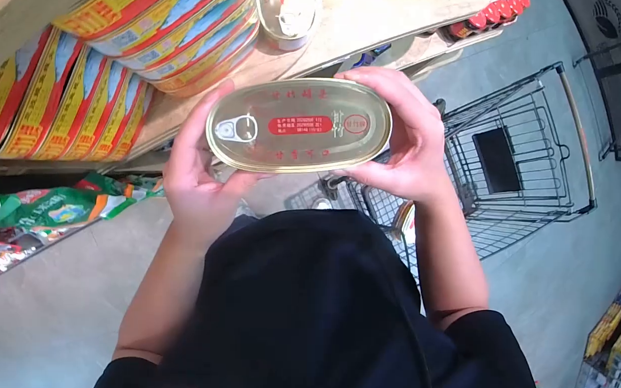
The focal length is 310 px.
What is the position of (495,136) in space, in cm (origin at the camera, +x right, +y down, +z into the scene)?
(63.7, -18.3, 89.2)

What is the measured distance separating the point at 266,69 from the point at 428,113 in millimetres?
207

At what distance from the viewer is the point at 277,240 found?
40.5cm

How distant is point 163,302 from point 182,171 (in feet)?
0.56

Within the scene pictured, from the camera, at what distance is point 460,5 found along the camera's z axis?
1.294 ft

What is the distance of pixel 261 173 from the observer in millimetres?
253

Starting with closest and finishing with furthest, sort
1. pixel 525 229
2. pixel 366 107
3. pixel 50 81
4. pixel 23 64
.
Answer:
pixel 23 64 < pixel 50 81 < pixel 366 107 < pixel 525 229

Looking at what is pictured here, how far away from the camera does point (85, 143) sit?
0.23 metres

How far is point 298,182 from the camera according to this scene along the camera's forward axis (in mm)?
1464

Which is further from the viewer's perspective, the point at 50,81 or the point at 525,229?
the point at 525,229

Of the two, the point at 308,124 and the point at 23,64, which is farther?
the point at 308,124

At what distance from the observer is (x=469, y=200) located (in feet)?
3.79

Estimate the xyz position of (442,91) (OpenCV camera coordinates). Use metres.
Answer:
(0.745, -0.540, 1.504)

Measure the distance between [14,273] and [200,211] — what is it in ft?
6.91

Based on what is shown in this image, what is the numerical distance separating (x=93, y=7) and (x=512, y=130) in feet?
3.48

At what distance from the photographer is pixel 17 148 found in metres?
0.15

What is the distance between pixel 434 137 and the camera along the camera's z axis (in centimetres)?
23.8

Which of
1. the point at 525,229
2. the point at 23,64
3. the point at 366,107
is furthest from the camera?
the point at 525,229

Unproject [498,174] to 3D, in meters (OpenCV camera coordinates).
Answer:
(0.668, -0.063, 0.931)

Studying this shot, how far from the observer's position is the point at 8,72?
10.7 centimetres

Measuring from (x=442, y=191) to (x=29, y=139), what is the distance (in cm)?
36.4

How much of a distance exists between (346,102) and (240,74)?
0.583 ft

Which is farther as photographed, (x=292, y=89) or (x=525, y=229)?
(x=525, y=229)
